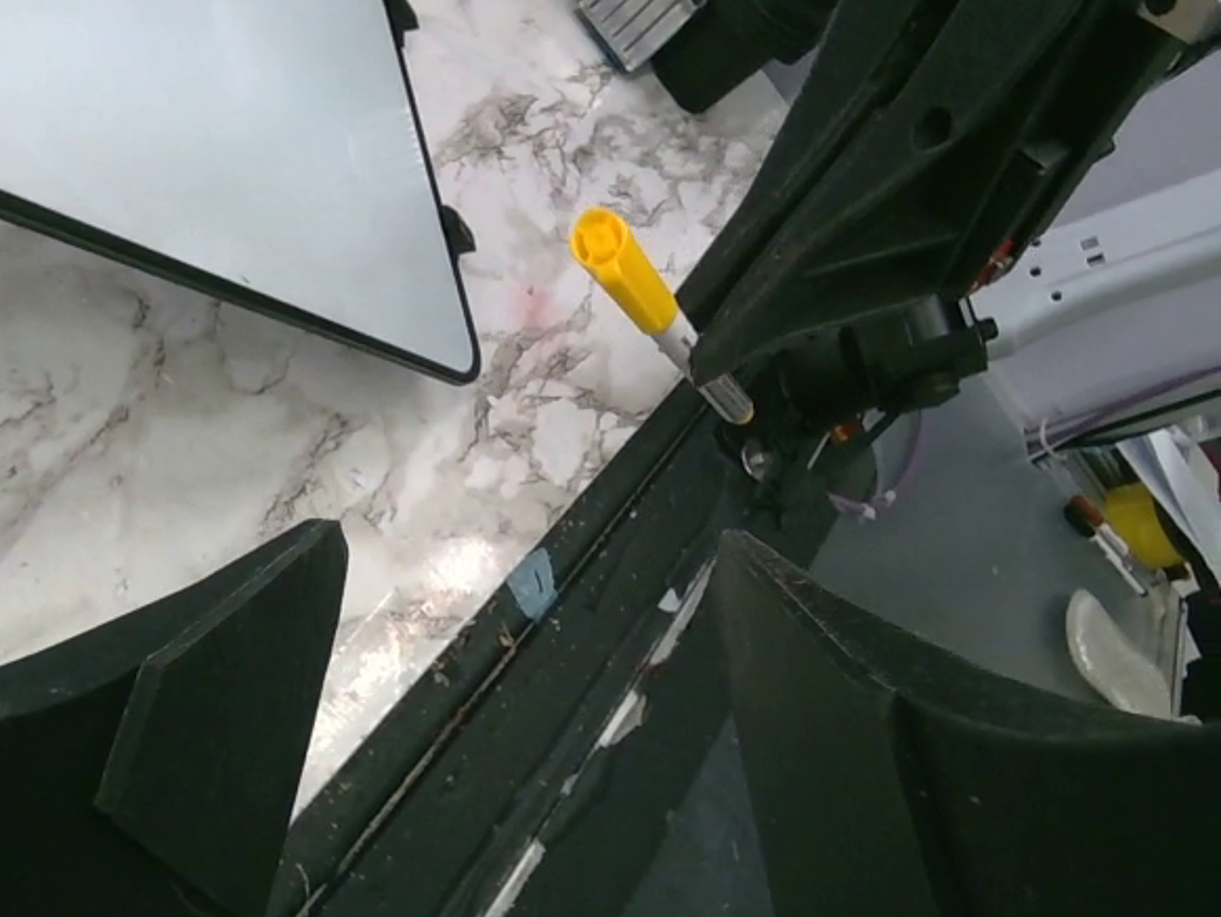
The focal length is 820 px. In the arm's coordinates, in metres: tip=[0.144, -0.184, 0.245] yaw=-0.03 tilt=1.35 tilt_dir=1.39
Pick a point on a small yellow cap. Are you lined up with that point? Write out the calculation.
Small yellow cap: pixel (603, 242)
Spot straight below the gripper: (207, 693)
Gap right in the image ≈ 0.007 m
Gap up in the image ≈ 0.061 m
Image right, in the arm's axes = (cos(yaw), sin(yaw)) = (cos(-0.03), sin(-0.03)) = (1.000, -0.030)
Image up, in the arm's axes = (-sin(yaw), cos(yaw)) = (0.030, 1.000)
Move = gap right × image right + gap up × image up = 0.007 × (1.000, -0.030) + 0.061 × (0.030, 1.000) = (0.009, 0.061) m
Target = tip + move = (0.144, -0.184) + (0.009, 0.061) = (0.153, -0.123) m
Length of the move = √(0.009² + 0.061²) = 0.062 m
Lined up (within 0.02 m)? 0.062 ≥ 0.02, so no
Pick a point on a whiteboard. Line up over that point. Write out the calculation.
Whiteboard: pixel (194, 95)
Spot straight below the gripper: (207, 693)
Gap right in the image ≈ -0.063 m
Gap up in the image ≈ 0.177 m
Image right, in the arm's axes = (cos(yaw), sin(yaw)) = (cos(-0.03), sin(-0.03)) = (1.000, -0.030)
Image up, in the arm's axes = (-sin(yaw), cos(yaw)) = (0.030, 1.000)
Move = gap right × image right + gap up × image up = -0.063 × (1.000, -0.030) + 0.177 × (0.030, 1.000) = (-0.058, 0.179) m
Target = tip + move = (0.144, -0.184) + (-0.058, 0.179) = (0.086, -0.005) m
Length of the move = √((-0.058)² + 0.179²) = 0.188 m
Lined up already (within 0.02 m)? 0.188 ≥ 0.02, so no
